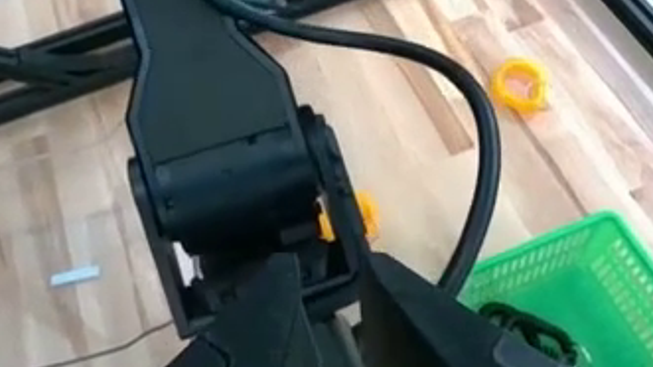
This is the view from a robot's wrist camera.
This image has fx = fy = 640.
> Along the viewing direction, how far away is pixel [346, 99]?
0.579 m
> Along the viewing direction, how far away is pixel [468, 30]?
0.611 m
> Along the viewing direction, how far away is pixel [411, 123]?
0.563 m
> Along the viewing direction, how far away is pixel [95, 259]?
0.514 m
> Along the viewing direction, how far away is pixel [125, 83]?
0.604 m
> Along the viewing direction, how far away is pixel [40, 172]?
0.559 m
